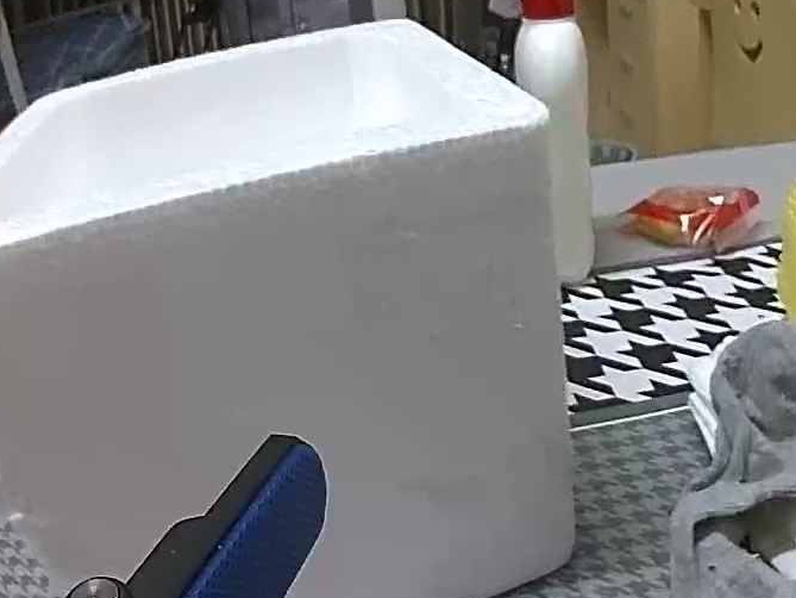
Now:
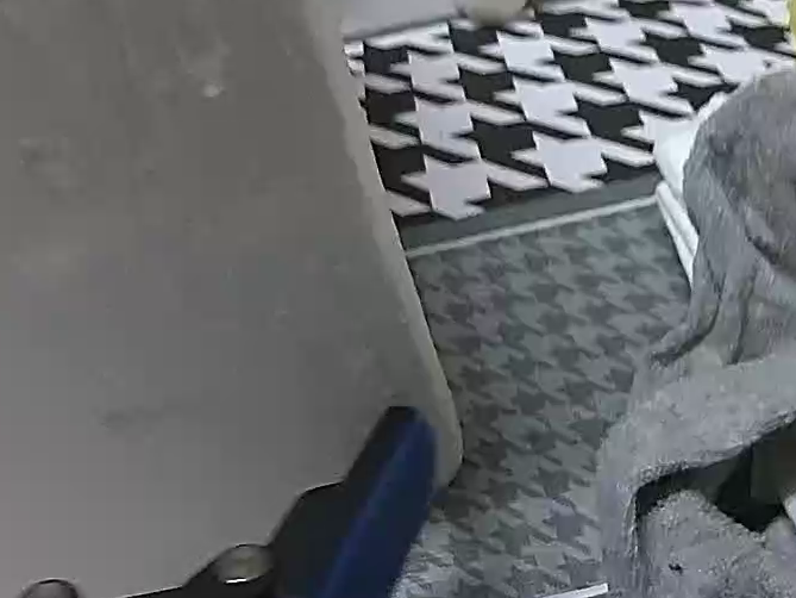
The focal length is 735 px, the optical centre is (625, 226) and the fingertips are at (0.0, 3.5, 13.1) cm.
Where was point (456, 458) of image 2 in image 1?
[571, 550]
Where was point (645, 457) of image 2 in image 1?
[696, 510]
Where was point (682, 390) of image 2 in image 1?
[712, 489]
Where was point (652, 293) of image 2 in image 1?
[686, 462]
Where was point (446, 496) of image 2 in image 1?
[561, 573]
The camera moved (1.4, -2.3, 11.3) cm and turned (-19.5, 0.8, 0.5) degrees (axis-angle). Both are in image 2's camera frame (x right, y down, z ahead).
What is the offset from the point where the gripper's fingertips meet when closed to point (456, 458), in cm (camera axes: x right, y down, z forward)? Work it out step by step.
In image 1: (571, 550)
Lens distortion: too large to triangulate
Depth by eye ~ 14.6 cm
Right of the camera ~ -3.6 cm
Down from the camera ~ 4.9 cm
From the fingertips = (right, down, depth) - fingertips = (-3.6, 4.9, 14.6) - (0.0, 3.5, 13.1) = (-3.6, 1.4, 1.5) cm
Would closing now pinch that exact spot? maybe
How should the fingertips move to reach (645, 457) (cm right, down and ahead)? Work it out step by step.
In image 1: (696, 510)
Lens distortion: too large to triangulate
Depth by eye ~ 10.4 cm
Right of the camera = (x - centre x) * depth / focal length = (645 - 625) * 10.4 / 735 = 0.3 cm
Down from the camera = (y - centre y) * depth / focal length = (457 - 226) * 10.4 / 735 = 3.3 cm
From the fingertips = (right, down, depth) - fingertips = (0.3, 3.3, 10.4) - (0.0, 3.5, 13.1) = (0.3, -0.2, -2.7) cm
Would closing now pinch that exact spot? maybe
